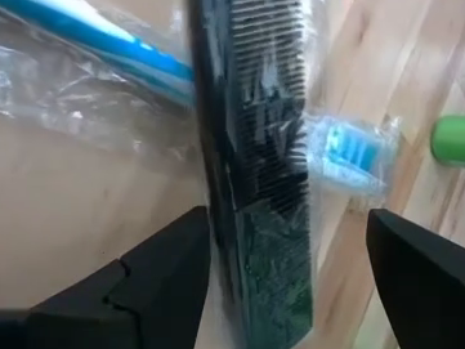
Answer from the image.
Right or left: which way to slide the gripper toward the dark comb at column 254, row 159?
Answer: left
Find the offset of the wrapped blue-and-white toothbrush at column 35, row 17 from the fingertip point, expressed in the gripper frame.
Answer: 1.9 inches to the left, then 2.1 inches up, then 0.8 inches back
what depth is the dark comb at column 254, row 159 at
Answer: 3.7 inches
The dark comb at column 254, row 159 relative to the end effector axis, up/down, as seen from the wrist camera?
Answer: 0.9 inches up
